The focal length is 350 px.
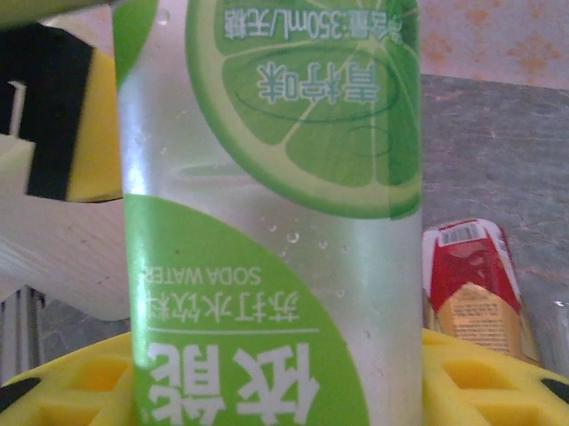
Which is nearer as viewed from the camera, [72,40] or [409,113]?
[409,113]

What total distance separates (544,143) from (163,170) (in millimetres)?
449

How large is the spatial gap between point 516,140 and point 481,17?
0.590 ft

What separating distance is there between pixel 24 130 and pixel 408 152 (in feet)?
0.44

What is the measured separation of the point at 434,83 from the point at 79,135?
536 millimetres

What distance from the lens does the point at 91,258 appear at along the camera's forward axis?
1.232 feet

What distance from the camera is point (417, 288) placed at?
62 mm

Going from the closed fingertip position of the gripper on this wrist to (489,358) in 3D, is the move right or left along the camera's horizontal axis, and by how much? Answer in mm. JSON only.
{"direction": "right", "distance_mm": 41}

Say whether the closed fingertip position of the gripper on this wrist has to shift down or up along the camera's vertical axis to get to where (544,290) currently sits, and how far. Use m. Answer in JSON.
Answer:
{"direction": "down", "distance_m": 0.031}

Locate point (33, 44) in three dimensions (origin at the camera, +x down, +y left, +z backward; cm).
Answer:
(-5.9, 9.1, -12.3)

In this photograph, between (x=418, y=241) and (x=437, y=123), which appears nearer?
(x=418, y=241)

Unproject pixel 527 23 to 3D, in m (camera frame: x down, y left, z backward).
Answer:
(-0.225, -0.288, -0.415)

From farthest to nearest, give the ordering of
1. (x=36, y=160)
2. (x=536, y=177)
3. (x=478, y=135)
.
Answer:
(x=478, y=135) → (x=536, y=177) → (x=36, y=160)

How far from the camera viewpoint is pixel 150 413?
5.7 centimetres

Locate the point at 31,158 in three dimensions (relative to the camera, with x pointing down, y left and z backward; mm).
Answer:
(-19, 93, -125)

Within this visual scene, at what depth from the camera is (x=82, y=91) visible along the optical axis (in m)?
0.13

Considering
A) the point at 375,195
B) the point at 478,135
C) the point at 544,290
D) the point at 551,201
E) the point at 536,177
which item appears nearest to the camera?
the point at 375,195

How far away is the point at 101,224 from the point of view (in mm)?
364

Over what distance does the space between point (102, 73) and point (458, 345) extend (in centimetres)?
14.3

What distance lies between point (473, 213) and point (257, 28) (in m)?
0.36

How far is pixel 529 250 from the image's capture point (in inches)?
12.17

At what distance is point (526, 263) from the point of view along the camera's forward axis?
303 millimetres

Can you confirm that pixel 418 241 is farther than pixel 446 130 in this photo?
No

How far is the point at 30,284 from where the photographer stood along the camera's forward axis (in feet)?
1.26

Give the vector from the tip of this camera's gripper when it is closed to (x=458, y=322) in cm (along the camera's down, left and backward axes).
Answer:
(4.1, -11.5, -14.1)

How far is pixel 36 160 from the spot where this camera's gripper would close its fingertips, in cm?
11.1

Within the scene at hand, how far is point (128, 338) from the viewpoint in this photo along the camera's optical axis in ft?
0.27
